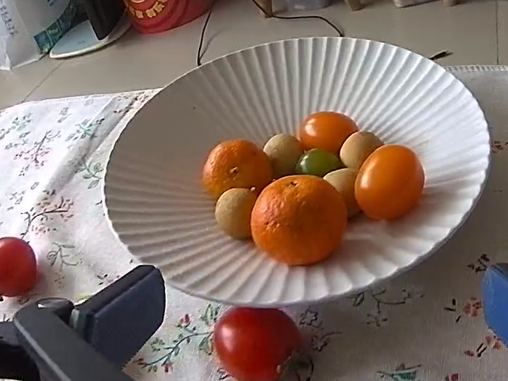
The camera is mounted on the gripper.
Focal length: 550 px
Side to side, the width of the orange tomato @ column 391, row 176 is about 3.2 cm.
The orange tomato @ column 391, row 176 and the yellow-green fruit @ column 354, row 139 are 4.6 cm apart.
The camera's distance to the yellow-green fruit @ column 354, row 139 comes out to 29.1 cm.
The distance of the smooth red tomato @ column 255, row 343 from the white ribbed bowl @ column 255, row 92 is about 18.4 cm.
